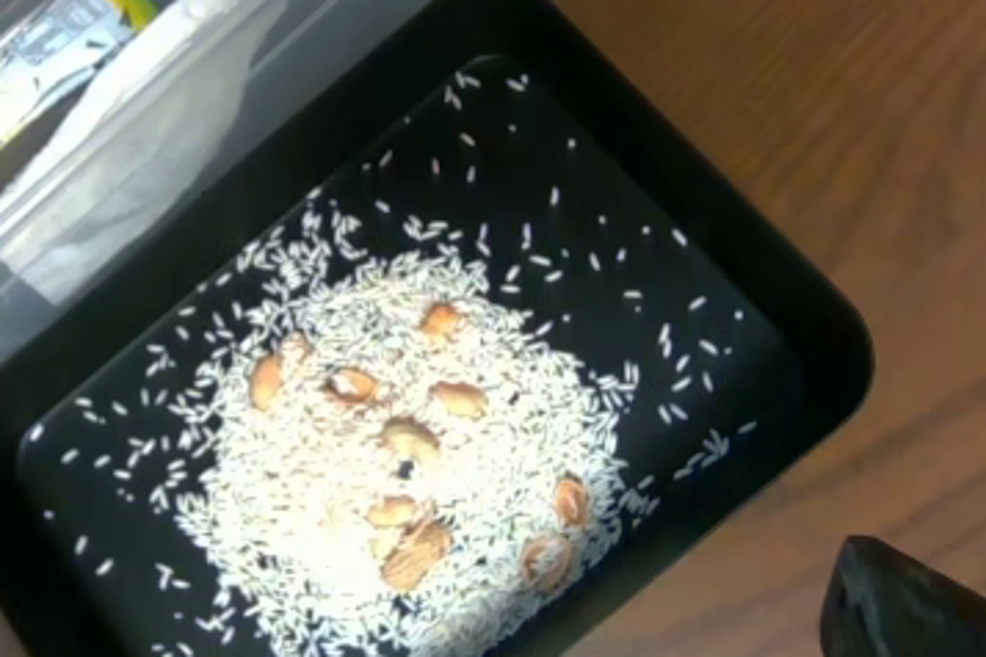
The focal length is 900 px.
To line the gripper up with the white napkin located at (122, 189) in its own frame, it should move 3 inches left and 1 inch down.
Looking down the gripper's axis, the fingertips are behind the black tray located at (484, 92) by 10 inches.
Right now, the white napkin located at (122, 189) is 9 inches from the gripper tips.
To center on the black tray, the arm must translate right.
